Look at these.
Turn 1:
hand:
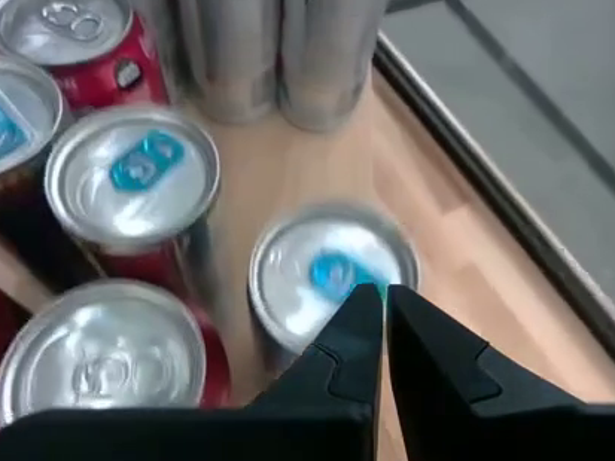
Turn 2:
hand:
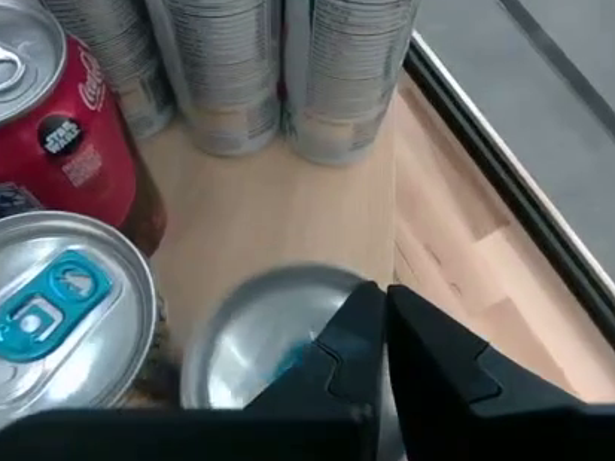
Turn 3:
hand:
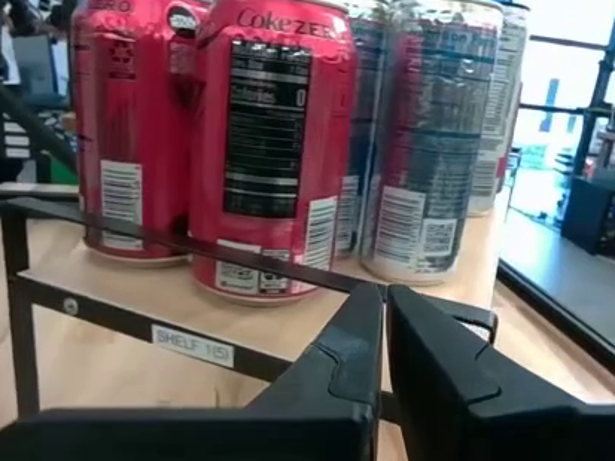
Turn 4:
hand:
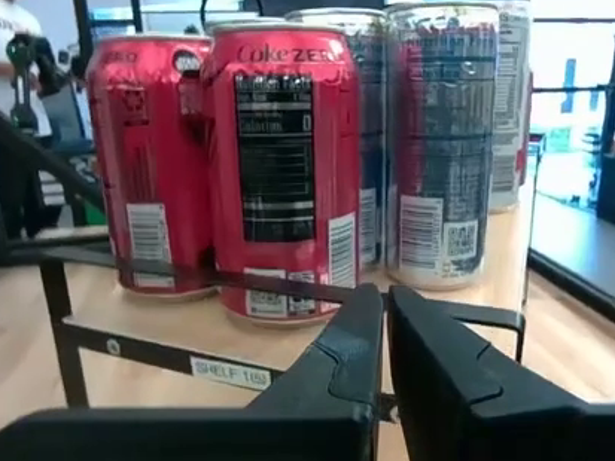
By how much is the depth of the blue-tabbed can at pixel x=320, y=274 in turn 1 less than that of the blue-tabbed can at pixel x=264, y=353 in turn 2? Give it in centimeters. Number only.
6.7
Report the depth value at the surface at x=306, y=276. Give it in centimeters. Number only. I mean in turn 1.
15.7
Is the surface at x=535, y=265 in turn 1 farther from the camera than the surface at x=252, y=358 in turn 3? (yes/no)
yes
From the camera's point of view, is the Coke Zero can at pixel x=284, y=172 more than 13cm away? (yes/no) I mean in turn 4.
yes
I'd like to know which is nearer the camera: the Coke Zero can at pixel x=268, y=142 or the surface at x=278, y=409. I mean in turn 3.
surface at x=278, y=409
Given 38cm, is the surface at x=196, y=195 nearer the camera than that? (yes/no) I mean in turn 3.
yes
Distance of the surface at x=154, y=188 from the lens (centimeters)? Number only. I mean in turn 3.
21.5
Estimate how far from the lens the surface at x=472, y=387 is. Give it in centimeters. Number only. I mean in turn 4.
6.1
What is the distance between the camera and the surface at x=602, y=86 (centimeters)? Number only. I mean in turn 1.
177.0
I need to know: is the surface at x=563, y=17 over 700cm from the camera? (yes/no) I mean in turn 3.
no
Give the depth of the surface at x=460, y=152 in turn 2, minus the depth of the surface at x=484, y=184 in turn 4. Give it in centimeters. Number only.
23.0
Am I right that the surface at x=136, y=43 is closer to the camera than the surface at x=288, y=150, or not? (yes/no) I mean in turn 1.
yes
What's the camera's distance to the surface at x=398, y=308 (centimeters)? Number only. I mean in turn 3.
9.1
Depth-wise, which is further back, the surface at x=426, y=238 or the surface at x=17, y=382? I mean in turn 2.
surface at x=426, y=238
